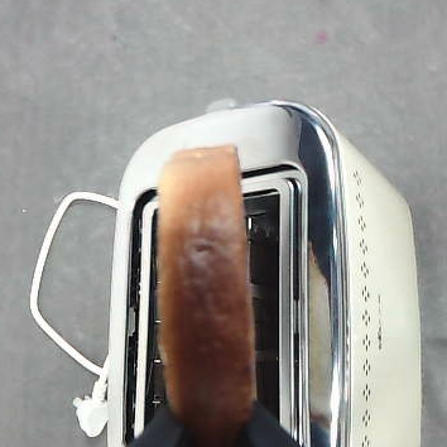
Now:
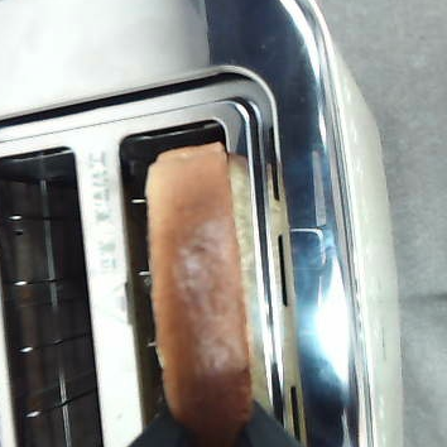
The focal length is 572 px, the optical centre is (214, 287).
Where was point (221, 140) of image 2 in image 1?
[277, 201]
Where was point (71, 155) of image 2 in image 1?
hidden
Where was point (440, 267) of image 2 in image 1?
out of view
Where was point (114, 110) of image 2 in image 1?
hidden
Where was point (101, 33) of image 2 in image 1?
[222, 144]
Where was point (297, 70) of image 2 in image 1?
[321, 165]
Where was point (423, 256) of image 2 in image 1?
[446, 309]
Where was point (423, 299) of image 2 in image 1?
[445, 342]
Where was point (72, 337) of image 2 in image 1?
hidden
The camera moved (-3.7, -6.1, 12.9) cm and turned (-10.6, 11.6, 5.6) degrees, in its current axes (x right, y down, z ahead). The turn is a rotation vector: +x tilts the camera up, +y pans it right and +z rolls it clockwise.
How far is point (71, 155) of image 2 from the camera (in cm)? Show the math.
Match in image 1: hidden, so can't triangulate
Depth by eye ≈ 20.0 cm
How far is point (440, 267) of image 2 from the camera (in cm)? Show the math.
Match in image 1: out of view, so can't triangulate
Depth by eye ≈ 32.2 cm
